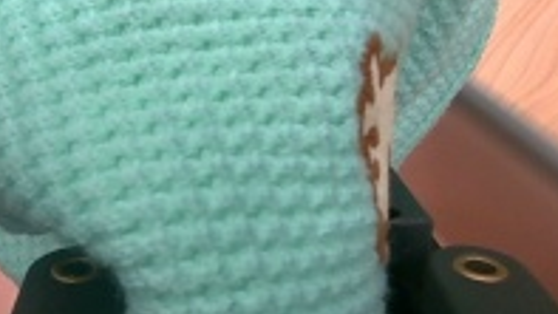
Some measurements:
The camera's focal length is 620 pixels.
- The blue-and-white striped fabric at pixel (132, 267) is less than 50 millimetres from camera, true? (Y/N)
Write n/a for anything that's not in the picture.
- n/a
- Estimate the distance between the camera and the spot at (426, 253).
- 85 millimetres
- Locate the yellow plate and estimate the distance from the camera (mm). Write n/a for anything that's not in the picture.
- n/a
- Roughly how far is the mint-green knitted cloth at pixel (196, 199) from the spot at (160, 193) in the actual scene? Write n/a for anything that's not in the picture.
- 4 millimetres
